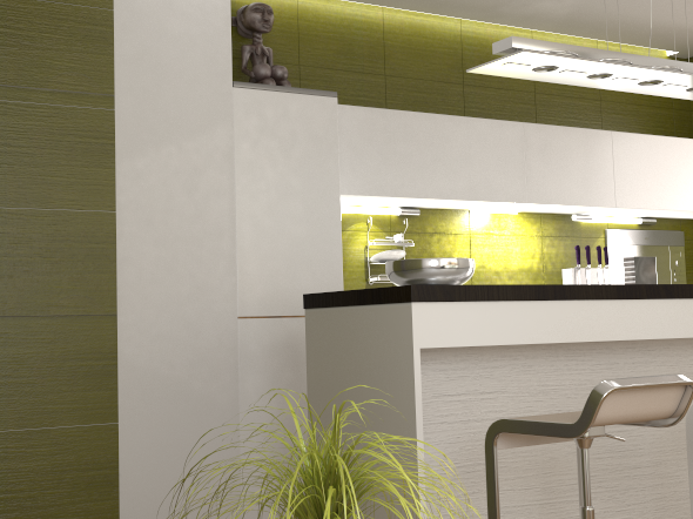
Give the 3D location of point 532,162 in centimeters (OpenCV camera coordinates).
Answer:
(98, -51, 554)

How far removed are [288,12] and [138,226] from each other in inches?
62.7

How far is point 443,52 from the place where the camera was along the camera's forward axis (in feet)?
18.7

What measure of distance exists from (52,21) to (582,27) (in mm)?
3160

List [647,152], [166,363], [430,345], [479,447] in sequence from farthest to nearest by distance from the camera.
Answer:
[647,152] → [166,363] → [479,447] → [430,345]

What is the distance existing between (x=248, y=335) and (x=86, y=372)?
727 mm

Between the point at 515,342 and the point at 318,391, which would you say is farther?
the point at 318,391

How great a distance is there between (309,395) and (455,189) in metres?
1.85

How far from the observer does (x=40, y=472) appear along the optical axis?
153 inches

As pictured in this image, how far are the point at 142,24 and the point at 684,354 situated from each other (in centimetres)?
255

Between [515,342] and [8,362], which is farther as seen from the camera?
[8,362]

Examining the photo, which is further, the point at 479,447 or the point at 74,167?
the point at 74,167

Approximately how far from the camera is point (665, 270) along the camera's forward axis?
6488 mm

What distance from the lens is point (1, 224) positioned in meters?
3.88

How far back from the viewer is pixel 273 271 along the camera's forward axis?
14.8 feet

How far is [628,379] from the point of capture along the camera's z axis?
2785 millimetres

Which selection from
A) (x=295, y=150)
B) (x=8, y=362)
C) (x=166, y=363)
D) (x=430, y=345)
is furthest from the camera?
(x=295, y=150)

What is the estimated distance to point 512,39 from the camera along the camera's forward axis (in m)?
3.91

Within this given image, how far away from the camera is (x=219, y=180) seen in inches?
173

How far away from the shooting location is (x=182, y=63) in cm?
434

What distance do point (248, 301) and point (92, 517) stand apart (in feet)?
3.55

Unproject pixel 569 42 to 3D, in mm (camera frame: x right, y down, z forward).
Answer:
(1314, -1284, 6218)

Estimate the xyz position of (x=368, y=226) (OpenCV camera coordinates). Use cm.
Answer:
(11, -17, 535)
